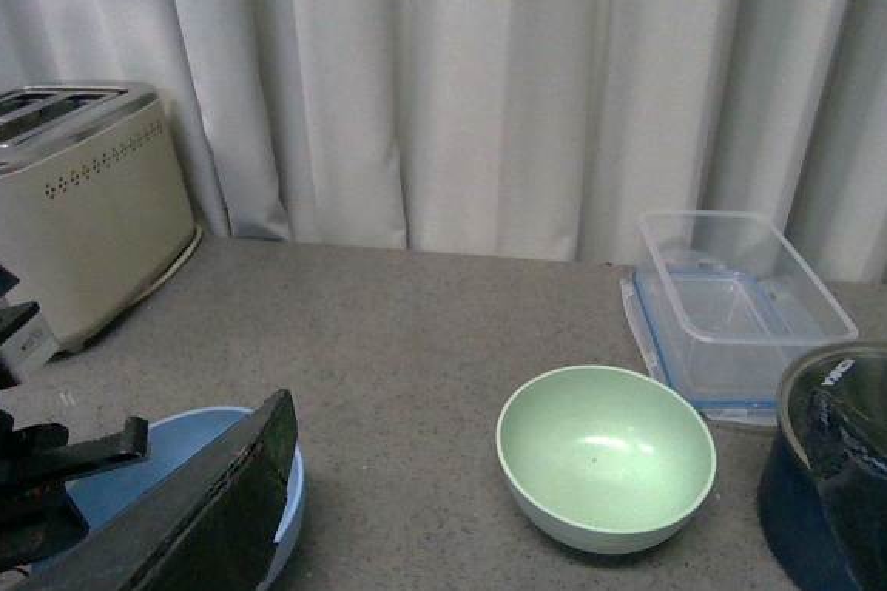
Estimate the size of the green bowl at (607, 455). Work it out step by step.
True span ~ 13.0 cm
Edge pixels: (500, 459), (714, 459)
Apparent span = 714 - 500 = 214 px
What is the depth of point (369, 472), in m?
0.432
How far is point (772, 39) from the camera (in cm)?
55.9
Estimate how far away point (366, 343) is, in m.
0.561
